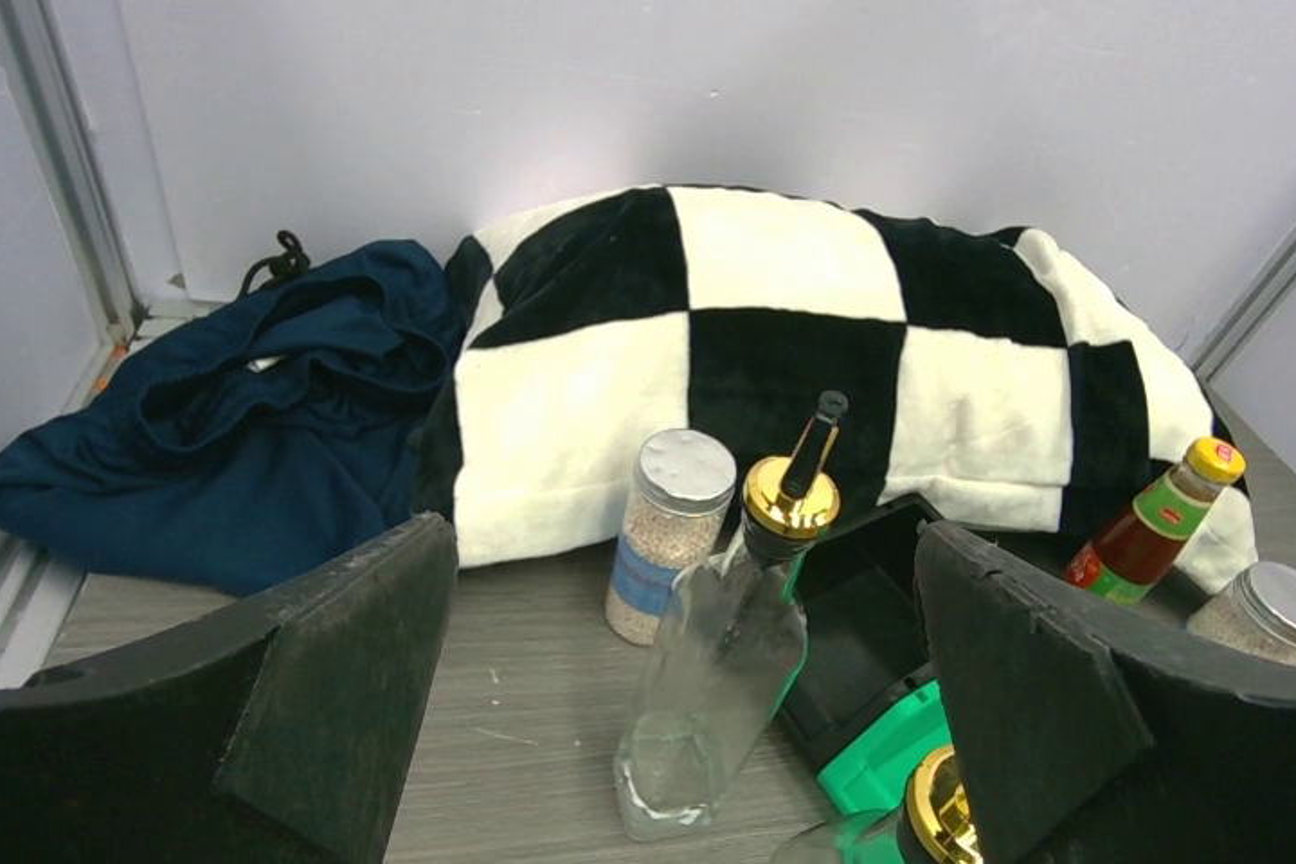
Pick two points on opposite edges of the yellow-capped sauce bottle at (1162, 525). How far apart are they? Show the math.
Actual span ≈ 4.3 cm
Endpoints: (1136, 499), (1183, 546)
Span in the image = sqrt((1183 - 1136)^2 + (546 - 499)^2) = 66 px
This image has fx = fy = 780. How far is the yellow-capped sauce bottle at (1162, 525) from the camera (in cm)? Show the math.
Depth = focal length * actual span / span in the image = 780 * 4.3 / 66 = 50.8 cm
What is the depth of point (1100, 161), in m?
0.764
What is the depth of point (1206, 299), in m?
0.919
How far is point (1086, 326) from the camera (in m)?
0.572
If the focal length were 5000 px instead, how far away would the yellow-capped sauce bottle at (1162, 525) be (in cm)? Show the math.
Depth = focal length * actual span / span in the image = 5000 * 4.3 / 66 = 325.8 cm
